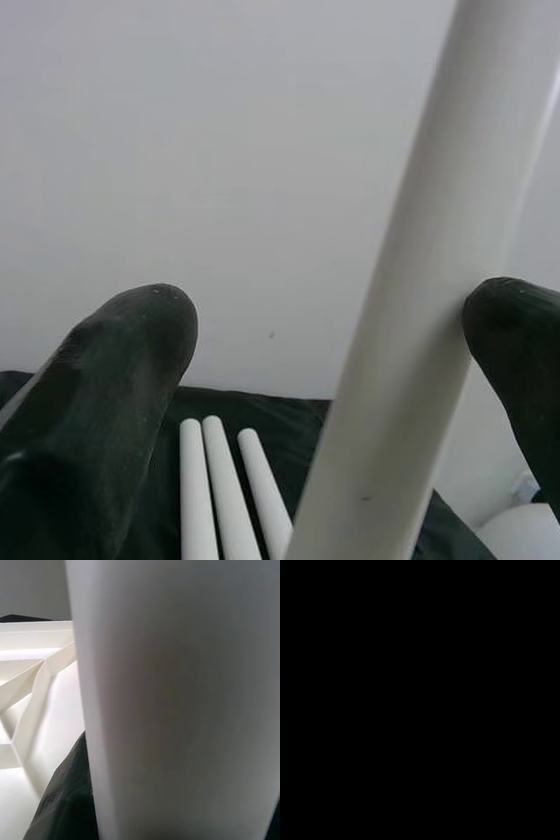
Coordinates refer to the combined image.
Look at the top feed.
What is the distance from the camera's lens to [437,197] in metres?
0.099

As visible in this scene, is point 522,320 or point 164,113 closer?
point 522,320

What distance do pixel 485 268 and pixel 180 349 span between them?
0.213 feet

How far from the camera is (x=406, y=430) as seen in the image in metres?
0.101

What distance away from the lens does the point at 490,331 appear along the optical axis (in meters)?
0.087

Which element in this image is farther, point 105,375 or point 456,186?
point 456,186

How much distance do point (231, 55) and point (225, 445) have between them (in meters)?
0.467

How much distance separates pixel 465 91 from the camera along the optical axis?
9.8 centimetres

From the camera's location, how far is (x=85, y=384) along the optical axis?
0.205 feet

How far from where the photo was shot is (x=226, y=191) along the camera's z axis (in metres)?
0.579

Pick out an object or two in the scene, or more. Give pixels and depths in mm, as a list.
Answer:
- leg (426, 303): 99 mm

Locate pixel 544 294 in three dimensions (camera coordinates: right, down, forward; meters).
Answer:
(0.046, 0.003, 0.081)

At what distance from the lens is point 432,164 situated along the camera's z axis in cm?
10.1

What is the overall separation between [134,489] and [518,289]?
2.85 inches

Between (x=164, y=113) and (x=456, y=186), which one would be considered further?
(x=164, y=113)

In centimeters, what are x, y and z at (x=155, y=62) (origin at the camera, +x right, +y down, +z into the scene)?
(-12.6, -22.2, 49.0)

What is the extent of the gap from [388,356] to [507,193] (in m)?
0.042

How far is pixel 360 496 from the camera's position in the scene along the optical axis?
0.102 meters
